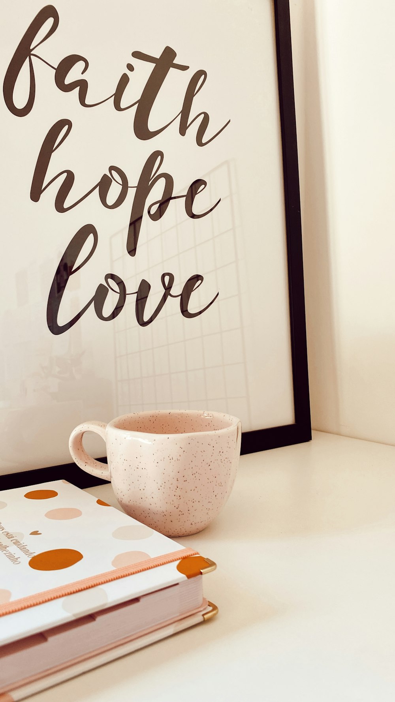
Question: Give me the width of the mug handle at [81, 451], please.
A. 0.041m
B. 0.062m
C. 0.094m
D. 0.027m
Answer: D

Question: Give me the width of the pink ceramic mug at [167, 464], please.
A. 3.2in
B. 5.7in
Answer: A

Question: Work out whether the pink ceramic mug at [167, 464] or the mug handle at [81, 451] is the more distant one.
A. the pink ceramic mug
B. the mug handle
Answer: B

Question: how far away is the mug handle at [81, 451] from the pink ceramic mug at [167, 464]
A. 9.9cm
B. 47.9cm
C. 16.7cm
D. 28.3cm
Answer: A

